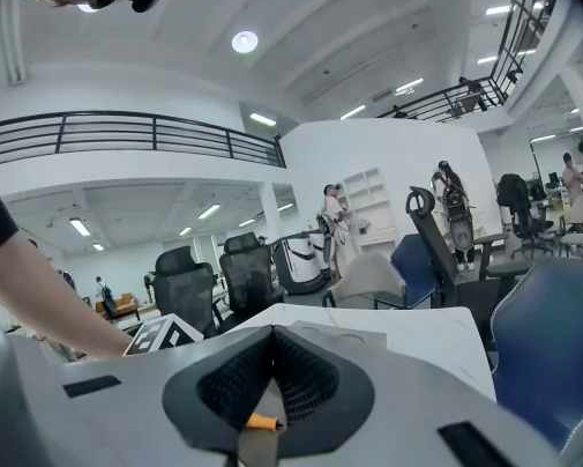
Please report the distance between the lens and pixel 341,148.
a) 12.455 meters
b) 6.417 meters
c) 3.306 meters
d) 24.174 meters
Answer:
c)
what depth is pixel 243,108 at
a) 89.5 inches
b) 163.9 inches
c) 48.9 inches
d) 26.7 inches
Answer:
b)
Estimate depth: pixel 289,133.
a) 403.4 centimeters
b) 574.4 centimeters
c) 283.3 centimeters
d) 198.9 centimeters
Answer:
a)
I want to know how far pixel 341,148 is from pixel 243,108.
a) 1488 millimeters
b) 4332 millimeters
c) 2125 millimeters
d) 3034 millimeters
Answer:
d)
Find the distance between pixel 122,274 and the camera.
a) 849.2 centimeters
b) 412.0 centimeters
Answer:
b)
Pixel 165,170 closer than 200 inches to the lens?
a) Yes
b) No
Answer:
a)
